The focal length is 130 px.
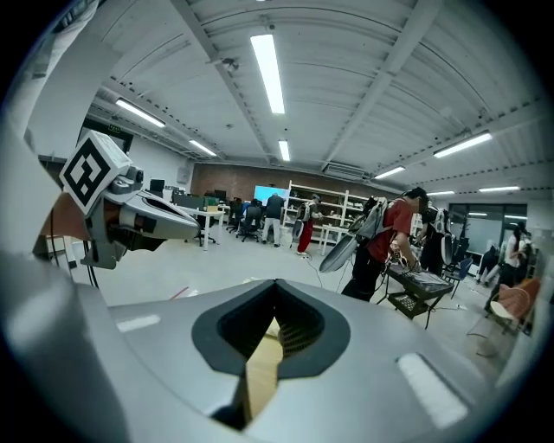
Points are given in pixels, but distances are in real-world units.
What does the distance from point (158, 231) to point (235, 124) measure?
3.503 m

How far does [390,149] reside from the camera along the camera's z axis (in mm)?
2308

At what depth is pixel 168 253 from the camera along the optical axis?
1.878 metres

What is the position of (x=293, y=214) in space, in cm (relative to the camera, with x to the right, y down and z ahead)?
(52.6, -6.5, 454.5)

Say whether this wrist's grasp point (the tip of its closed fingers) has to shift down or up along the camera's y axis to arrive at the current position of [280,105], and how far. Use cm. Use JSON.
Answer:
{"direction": "up", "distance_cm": 160.9}

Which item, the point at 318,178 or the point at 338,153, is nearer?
the point at 338,153

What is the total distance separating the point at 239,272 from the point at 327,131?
10.650 ft

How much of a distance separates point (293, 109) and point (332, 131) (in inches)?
40.53

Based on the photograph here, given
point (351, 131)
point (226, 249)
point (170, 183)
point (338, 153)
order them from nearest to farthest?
point (351, 131) < point (226, 249) < point (338, 153) < point (170, 183)

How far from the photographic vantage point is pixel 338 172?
13.377 ft

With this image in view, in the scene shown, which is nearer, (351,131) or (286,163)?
(351,131)

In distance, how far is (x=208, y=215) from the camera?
2.243 metres

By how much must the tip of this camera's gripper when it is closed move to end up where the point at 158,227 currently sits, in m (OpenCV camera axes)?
(-0.140, -0.038, 0.021)

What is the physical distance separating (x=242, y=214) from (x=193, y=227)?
384.6 cm

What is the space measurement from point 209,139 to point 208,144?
244mm

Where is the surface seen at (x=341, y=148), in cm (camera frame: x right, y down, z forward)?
(168.0, -179.1, 303.5)

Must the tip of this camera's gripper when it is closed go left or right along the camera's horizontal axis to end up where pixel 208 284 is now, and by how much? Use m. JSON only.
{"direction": "left", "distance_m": 0.893}

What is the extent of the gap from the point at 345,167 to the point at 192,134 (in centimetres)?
481.1

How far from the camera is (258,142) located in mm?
3208

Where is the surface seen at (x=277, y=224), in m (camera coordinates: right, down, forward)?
(-0.015, 0.223, 3.379)

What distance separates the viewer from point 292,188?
14.331 feet

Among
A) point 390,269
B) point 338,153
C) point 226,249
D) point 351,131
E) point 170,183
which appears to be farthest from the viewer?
point 170,183

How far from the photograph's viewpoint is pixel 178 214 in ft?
0.567

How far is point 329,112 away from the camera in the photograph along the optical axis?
1847 millimetres

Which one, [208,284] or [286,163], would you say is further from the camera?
[286,163]

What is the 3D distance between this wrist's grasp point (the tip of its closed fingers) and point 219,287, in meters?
1.756

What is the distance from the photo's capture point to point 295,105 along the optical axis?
6.145 ft
